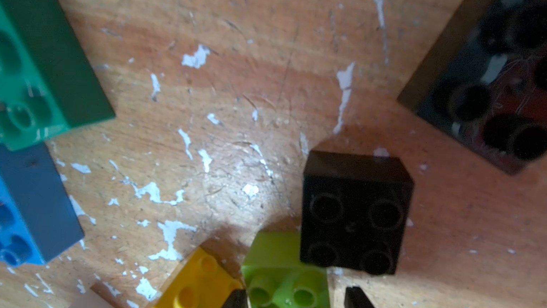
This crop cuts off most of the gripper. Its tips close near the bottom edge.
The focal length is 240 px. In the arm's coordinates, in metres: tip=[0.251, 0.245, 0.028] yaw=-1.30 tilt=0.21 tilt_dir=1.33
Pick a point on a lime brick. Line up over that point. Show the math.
Lime brick: pixel (287, 288)
Spot straight below the gripper: (297, 301)
Offset right in the image ≈ -0.003 m
Offset up in the image ≈ 0.009 m
Image right, in the arm's axes = (cos(yaw), sin(yaw)) = (cos(-1.30), sin(-1.30)) = (0.267, -0.964)
Image up, in the arm's axes = (-sin(yaw), cos(yaw)) = (0.964, 0.267)
Move = offset right × image right + offset up × image up = -0.003 × (0.267, -0.964) + 0.009 × (0.964, 0.267) = (0.008, 0.005) m
New position = tip + move = (0.251, 0.245) + (0.008, 0.005) = (0.259, 0.250) m
Length of the move = √(0.008² + 0.005²) = 0.009 m
Lined up before the move (within 0.02 m)? 0.009 < 0.02, so yes
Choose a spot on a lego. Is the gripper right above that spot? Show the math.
Lego: pixel (356, 188)
Spot straight below the gripper: (297, 301)
Offset right in the image ≈ 0.019 m
Offset up in the image ≈ 0.050 m
Image right, in the arm's axes = (cos(yaw), sin(yaw)) = (cos(-1.30), sin(-1.30)) = (0.267, -0.964)
Image up, in the arm's axes = (-sin(yaw), cos(yaw)) = (0.964, 0.267)
Move = offset right × image right + offset up × image up = 0.019 × (0.267, -0.964) + 0.050 × (0.964, 0.267) = (0.053, -0.005) m
New position = tip + move = (0.251, 0.245) + (0.053, -0.005) = (0.304, 0.240) m
Length of the move = √(0.053² + (-0.005)²) = 0.053 m
Lined up (within 0.02 m)? 0.053 ≥ 0.02, so no
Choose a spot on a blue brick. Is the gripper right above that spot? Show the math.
Blue brick: pixel (17, 210)
Spot straight below the gripper: (297, 301)
Offset right in the image ≈ -0.120 m
Offset up in the image ≈ 0.027 m
Image right, in the arm's axes = (cos(yaw), sin(yaw)) = (cos(-1.30), sin(-1.30)) = (0.267, -0.964)
Image up, in the arm's axes = (-sin(yaw), cos(yaw)) = (0.964, 0.267)
Move = offset right × image right + offset up × image up = -0.120 × (0.267, -0.964) + 0.027 × (0.964, 0.267) = (-0.006, 0.123) m
New position = tip + move = (0.251, 0.245) + (-0.006, 0.123) = (0.245, 0.368) m
Length of the move = √((-0.006)² + 0.123²) = 0.123 m
Lined up (within 0.02 m)? 0.123 ≥ 0.02, so no
